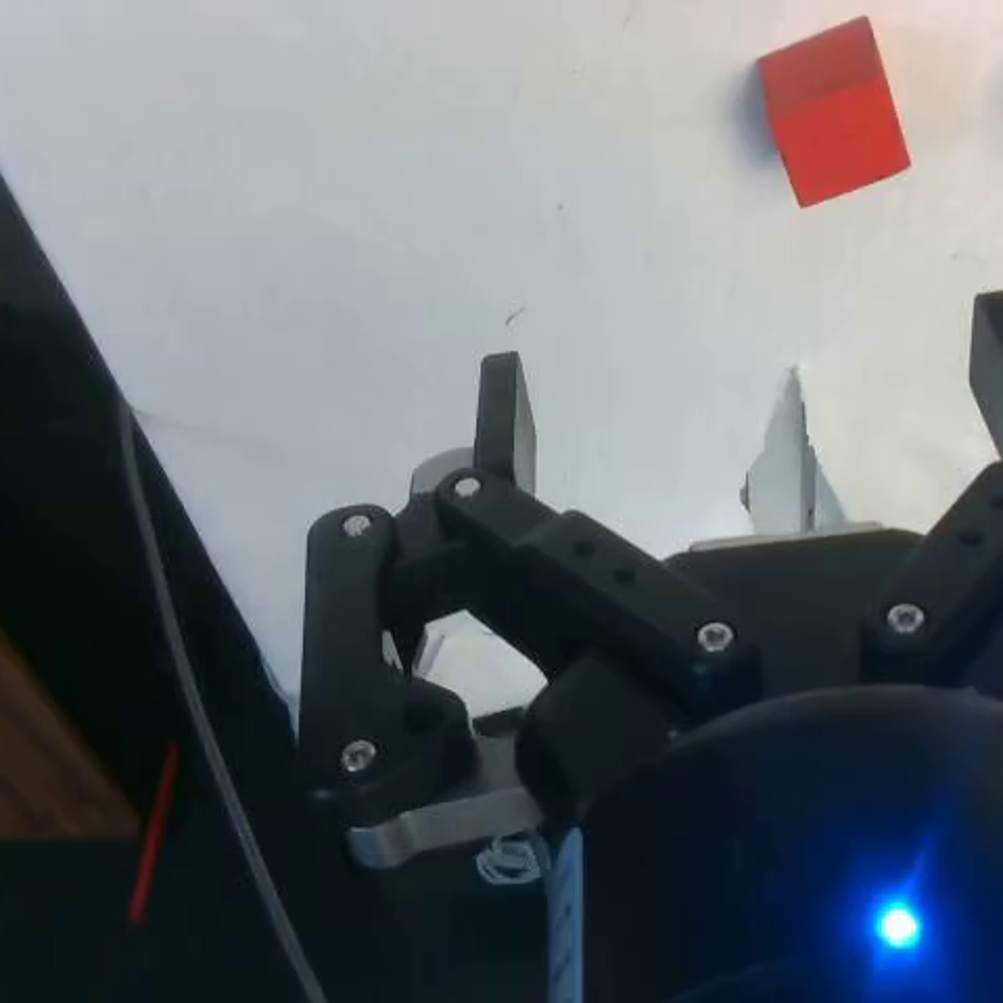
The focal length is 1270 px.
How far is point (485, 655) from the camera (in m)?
0.890
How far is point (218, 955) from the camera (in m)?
1.092
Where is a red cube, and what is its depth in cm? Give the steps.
Pixel: (832, 120)
Edges: (773, 131), (888, 93)
Apparent span = √((888 - 773)² + (131 - 93)²) = 121 px
Real span ≈ 4.7 cm
Distance = focal length × real span / apparent span = 1270 × 4.7 / 121 = 49.3 cm
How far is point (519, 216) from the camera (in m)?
0.616
